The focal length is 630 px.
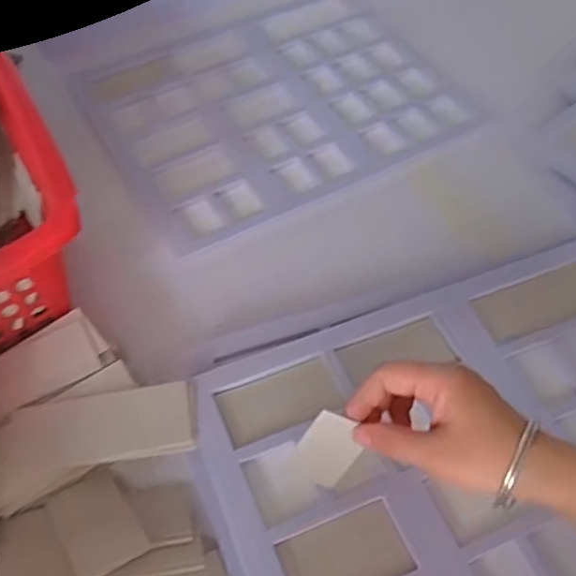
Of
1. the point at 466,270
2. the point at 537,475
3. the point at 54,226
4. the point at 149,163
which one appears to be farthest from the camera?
the point at 149,163

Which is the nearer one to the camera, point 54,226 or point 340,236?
point 54,226

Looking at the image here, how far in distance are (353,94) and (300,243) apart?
0.266 metres

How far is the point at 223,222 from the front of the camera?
0.670 meters

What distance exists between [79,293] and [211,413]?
202mm

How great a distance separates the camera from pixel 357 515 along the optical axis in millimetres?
469

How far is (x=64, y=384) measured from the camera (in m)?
0.523

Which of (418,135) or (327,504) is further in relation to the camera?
(418,135)

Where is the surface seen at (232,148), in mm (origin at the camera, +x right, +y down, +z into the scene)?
(-67, -168, 753)

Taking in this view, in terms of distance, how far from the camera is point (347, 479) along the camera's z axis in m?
0.483

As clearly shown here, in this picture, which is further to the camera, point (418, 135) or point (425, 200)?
point (418, 135)

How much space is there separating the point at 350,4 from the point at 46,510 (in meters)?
0.790

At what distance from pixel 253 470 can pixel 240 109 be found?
1.557 feet

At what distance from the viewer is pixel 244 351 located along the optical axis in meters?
0.559

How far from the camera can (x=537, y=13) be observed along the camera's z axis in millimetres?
1206

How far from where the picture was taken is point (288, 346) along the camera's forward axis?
563mm

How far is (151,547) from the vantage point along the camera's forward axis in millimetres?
471

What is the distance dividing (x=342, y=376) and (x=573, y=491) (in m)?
0.219

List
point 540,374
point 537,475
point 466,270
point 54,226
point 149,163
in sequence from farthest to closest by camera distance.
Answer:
point 149,163, point 466,270, point 540,374, point 54,226, point 537,475

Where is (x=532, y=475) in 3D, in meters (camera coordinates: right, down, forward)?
(0.144, 0.110, 0.375)

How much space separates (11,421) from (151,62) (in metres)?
0.537

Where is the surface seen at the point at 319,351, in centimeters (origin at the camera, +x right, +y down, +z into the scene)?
(2.8, 5.5, 55.0)

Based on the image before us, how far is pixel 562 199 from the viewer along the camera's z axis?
0.690 m
